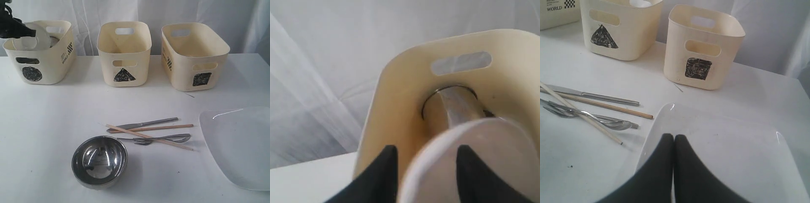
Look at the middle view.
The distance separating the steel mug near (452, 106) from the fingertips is 19.9 cm.
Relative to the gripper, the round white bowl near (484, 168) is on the right.
